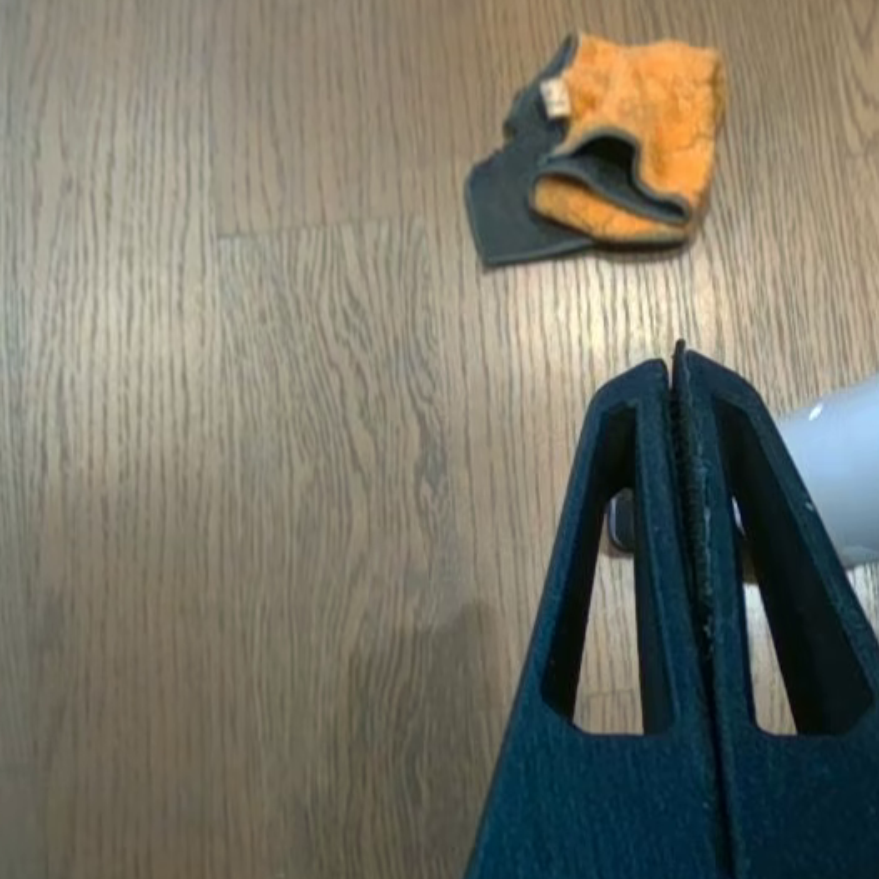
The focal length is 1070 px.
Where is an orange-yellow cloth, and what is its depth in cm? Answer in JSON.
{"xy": [644, 89], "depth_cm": 58.6}
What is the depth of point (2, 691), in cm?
60.8
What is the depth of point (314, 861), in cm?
58.4
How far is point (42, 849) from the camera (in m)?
0.593
